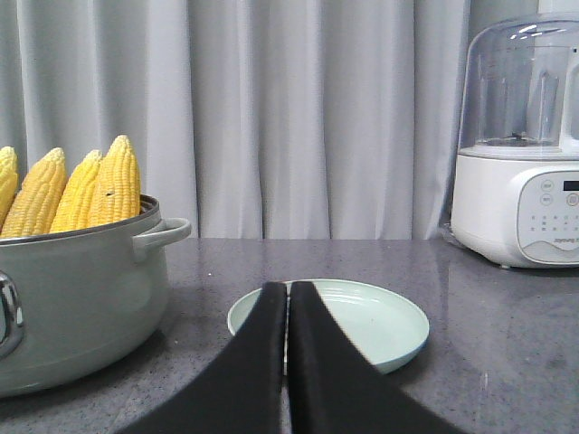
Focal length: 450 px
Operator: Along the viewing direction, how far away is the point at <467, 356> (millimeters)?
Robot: 431
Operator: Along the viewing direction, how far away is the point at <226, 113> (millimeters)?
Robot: 834
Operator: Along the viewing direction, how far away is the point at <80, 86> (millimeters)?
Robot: 830
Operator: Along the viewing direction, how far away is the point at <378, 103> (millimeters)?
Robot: 819
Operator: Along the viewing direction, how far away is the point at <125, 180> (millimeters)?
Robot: 471
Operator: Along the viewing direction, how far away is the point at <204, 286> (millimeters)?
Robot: 604
